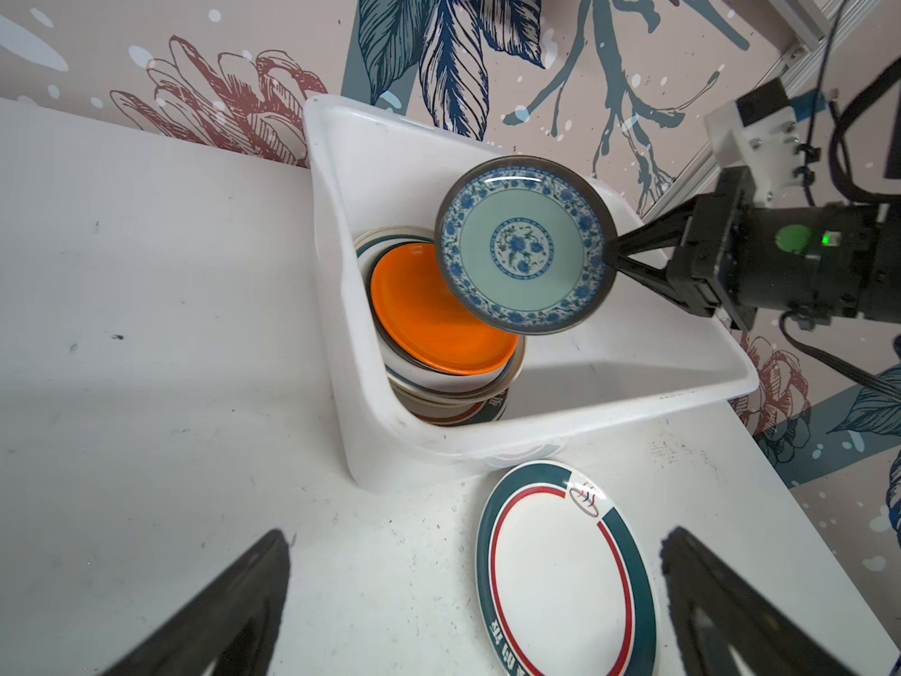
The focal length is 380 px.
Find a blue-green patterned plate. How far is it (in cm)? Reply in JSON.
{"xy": [523, 223], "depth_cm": 32.2}
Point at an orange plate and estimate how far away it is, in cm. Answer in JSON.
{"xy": [429, 322], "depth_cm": 35.2}
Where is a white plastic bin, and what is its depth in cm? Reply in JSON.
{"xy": [373, 188], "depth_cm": 39.1}
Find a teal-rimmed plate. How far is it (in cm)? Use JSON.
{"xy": [564, 592], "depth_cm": 31.8}
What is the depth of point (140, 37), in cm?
37.0
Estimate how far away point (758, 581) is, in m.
0.431
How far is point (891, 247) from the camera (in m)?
0.180
